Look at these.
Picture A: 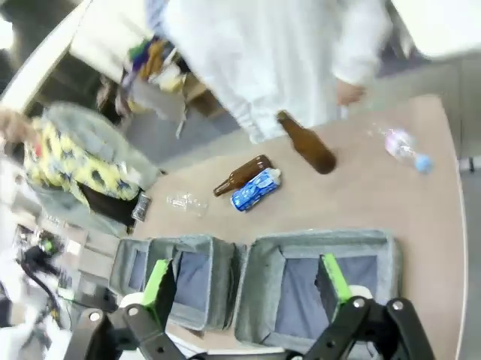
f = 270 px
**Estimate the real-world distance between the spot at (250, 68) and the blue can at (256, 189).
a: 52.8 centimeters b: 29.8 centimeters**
b

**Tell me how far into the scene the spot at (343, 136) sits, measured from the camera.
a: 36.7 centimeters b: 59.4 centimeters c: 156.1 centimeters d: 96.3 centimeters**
b

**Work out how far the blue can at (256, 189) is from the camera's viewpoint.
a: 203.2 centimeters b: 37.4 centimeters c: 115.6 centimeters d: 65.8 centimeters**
d

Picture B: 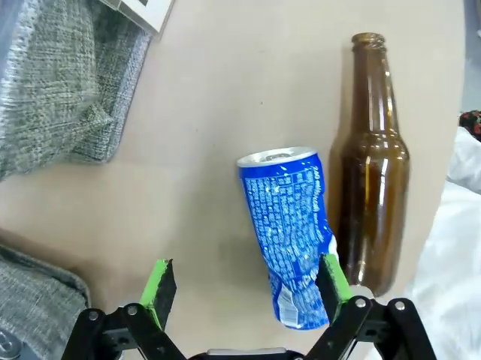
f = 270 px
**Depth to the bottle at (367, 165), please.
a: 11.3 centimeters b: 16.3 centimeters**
b

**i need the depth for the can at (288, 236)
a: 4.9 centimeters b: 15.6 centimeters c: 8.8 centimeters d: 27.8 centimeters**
b

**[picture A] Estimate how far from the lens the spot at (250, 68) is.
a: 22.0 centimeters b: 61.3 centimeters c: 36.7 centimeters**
b

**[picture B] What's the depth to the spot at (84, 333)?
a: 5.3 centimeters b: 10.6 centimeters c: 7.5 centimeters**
c

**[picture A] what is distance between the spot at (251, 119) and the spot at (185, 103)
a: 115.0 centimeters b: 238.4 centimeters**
b

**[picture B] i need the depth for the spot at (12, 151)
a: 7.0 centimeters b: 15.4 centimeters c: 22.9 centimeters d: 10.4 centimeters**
a

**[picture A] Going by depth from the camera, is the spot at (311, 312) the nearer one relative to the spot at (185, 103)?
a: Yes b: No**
a

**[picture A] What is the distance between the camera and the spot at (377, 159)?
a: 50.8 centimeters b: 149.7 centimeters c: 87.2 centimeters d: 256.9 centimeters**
a

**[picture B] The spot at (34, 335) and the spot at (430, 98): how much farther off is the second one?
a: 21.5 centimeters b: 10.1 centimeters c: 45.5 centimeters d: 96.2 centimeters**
b

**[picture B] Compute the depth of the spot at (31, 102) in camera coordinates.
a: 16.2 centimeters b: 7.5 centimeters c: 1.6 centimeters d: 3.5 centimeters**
b

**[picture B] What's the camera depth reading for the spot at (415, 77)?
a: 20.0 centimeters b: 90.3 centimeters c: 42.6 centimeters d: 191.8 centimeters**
a

